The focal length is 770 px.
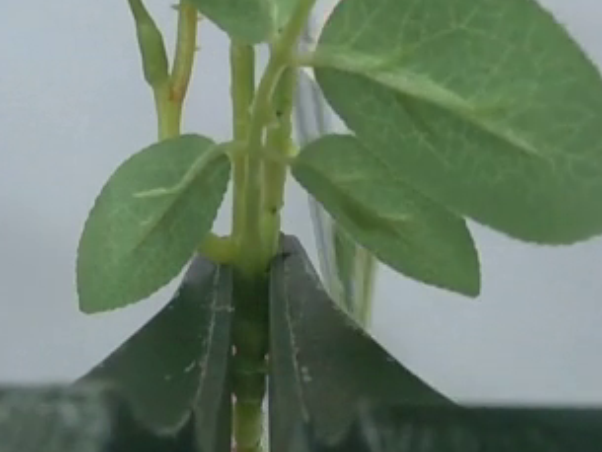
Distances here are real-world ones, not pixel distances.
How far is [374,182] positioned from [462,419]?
0.336ft

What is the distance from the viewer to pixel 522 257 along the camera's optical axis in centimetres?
69.7

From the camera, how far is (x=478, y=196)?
112 mm

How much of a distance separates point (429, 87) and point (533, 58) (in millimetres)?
15

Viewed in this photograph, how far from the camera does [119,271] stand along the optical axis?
0.12 metres

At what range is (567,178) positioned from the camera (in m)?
0.11

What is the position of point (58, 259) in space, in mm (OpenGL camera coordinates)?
(-224, -30, -703)

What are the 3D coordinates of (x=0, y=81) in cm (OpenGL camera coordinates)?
(-25.1, 12.1, -62.5)

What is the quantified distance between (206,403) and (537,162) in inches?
2.28

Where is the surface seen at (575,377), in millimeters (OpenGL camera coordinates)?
(244, -134, -709)

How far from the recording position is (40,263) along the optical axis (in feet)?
2.27

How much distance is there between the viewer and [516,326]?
2.425 ft

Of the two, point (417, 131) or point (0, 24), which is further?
point (0, 24)

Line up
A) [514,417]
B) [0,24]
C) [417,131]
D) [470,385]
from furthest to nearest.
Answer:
1. [470,385]
2. [0,24]
3. [417,131]
4. [514,417]

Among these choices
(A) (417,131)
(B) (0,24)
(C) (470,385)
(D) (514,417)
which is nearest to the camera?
(D) (514,417)

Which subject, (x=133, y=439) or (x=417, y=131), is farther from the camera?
(x=417, y=131)

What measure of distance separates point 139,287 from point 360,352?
0.138 feet

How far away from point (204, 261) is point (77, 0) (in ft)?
1.89

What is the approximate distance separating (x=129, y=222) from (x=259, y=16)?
38 mm

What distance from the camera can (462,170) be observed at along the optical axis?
0.369 feet

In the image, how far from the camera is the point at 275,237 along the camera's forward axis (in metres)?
0.14

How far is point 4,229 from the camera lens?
2.176 feet
